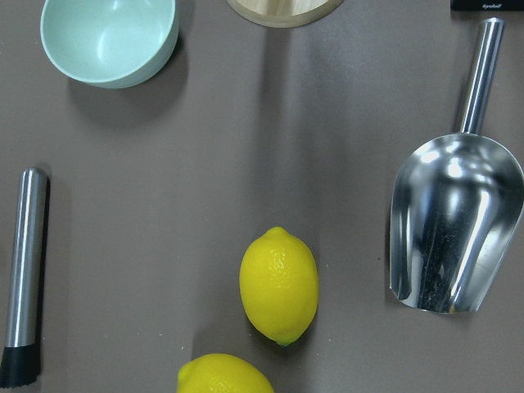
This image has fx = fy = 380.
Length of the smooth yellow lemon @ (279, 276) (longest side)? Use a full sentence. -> The overall length of the smooth yellow lemon @ (279, 276) works out to 4 in.
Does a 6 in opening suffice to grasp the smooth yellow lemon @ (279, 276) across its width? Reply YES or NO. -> YES
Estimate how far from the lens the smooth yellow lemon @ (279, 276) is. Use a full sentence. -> From where the picture was taken, the smooth yellow lemon @ (279, 276) is about 11 in away.
